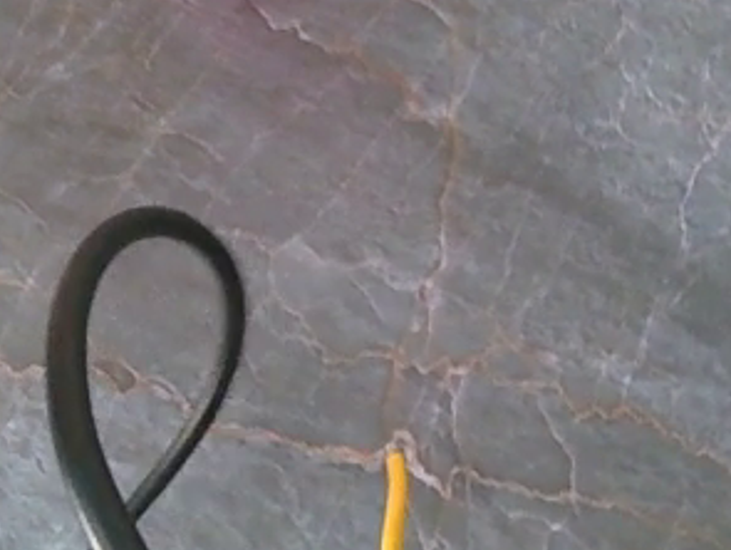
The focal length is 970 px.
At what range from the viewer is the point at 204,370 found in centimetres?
18.1

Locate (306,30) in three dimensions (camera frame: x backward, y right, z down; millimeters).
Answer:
(-207, -13, -52)

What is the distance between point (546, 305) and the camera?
0.17 metres

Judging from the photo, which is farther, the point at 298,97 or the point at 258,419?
the point at 298,97

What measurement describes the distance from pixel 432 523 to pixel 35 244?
0.344 ft

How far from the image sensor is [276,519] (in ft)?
0.54

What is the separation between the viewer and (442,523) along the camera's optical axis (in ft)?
0.52

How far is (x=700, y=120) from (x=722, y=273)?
0.03 meters

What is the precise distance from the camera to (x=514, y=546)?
0.506 ft

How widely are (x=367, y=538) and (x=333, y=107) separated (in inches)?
3.39

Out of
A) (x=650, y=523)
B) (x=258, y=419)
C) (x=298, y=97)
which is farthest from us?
(x=298, y=97)

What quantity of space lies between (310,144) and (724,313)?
84 millimetres

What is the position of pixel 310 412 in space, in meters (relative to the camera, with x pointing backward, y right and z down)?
(-0.172, -0.010, 0.025)

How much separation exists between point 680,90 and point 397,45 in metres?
0.06

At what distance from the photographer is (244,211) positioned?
7.60 inches

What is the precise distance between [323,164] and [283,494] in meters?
0.07

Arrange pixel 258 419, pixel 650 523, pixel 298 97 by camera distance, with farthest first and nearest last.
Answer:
pixel 298 97 → pixel 258 419 → pixel 650 523

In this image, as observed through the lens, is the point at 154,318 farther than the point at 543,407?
Yes

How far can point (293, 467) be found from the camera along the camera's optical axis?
16.9cm

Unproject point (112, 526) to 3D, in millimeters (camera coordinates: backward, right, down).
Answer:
(-59, -16, 16)

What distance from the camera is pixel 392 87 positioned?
195mm

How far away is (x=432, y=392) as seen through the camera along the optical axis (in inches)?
6.60
